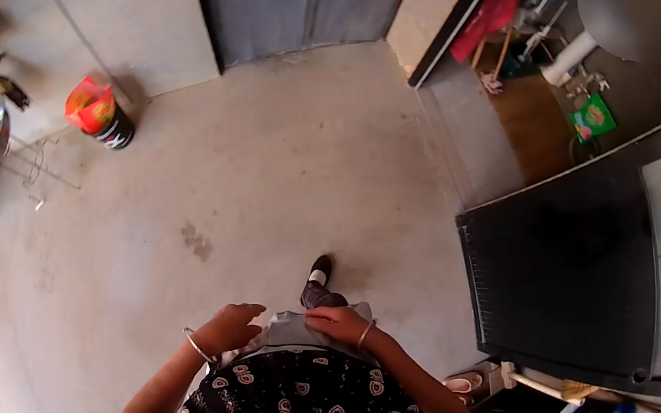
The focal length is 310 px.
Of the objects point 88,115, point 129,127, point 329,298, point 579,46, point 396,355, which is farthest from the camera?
point 579,46

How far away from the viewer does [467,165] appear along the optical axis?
154.8cm

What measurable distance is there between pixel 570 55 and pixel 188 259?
2.821 m

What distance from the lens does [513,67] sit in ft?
5.251

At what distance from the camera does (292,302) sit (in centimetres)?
128.7

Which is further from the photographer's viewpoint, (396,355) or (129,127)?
(129,127)

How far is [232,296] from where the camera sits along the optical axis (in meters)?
1.265

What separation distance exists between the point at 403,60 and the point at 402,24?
21.0 centimetres

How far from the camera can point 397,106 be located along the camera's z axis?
1.535m

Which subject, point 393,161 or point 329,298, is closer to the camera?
point 329,298

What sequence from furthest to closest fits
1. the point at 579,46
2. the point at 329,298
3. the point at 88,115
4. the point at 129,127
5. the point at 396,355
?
the point at 579,46, the point at 129,127, the point at 88,115, the point at 329,298, the point at 396,355

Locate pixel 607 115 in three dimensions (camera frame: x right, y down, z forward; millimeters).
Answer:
(2085, -597, 1522)

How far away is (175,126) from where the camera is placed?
1363 millimetres

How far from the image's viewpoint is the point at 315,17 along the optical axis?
1265 millimetres

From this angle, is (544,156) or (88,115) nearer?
(88,115)

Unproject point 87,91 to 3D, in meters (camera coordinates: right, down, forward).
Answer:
(-1.080, -0.463, 0.968)

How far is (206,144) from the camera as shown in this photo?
1363mm

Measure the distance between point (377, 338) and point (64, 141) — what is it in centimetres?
188.0

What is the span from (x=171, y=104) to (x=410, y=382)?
159.4 centimetres

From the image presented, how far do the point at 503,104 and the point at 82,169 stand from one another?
2.647 metres

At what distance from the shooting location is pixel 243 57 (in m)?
1.425

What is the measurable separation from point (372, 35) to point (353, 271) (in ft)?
4.149

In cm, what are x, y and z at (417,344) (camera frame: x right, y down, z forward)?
(40.9, 67.3, 133.1)
